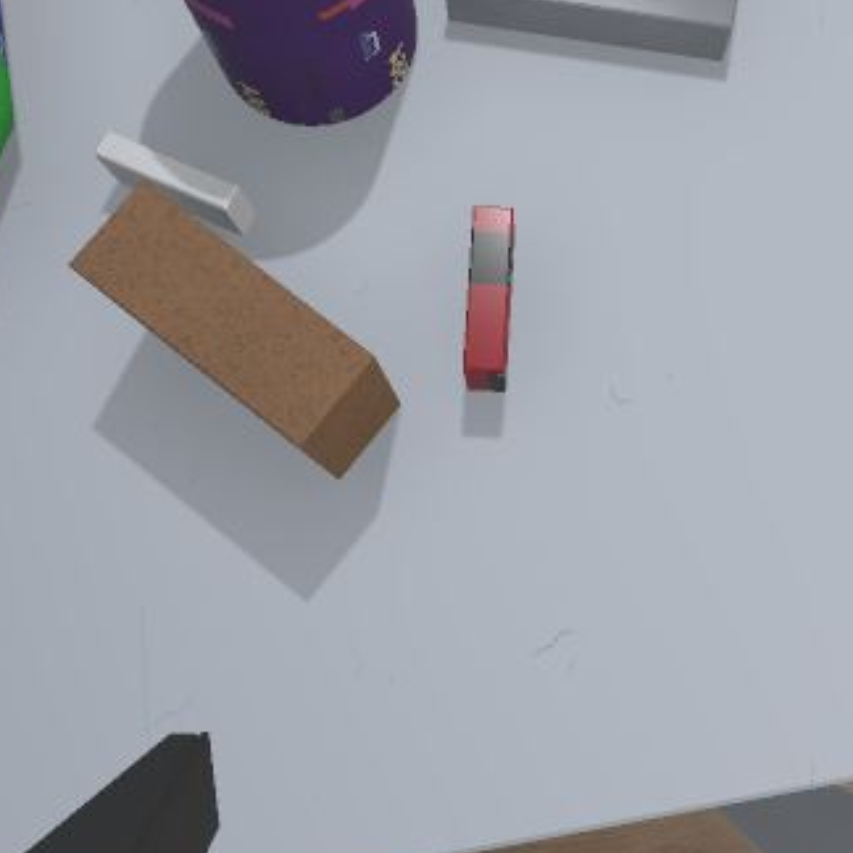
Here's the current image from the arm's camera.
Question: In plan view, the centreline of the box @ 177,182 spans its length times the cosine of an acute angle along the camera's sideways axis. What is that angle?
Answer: 25°.

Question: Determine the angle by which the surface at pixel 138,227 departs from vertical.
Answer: 90°.

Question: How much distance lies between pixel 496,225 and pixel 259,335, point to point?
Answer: 8.9 cm.

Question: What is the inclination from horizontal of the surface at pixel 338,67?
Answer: 90°.

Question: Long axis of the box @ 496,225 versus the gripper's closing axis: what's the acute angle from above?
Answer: 86°.

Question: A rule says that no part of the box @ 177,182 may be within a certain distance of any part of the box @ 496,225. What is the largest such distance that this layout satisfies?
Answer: 8.0 cm.

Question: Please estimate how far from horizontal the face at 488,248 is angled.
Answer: 0°.

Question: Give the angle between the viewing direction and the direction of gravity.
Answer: 13°.

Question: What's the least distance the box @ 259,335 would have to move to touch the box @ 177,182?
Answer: 1.1 cm.

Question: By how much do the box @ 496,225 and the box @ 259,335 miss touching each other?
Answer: 2.3 cm.

